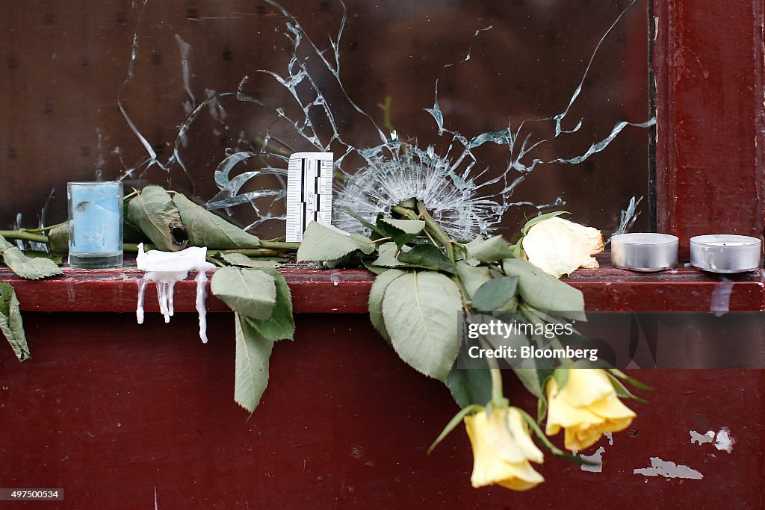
Which sits in front relative to the camera, the forensic measuring ruler or the yellow rose at [585, 408]?
Options: the forensic measuring ruler | the yellow rose
the yellow rose
Is the breadth of the clear glass candle holder smaller than 1.4 cm?
Options: Yes | No
No
Not the length, the width: how wide is the melted white wax drip at [168, 278]?
Options: 2.8 cm | 5.4 cm | 1.4 cm
5.4 cm
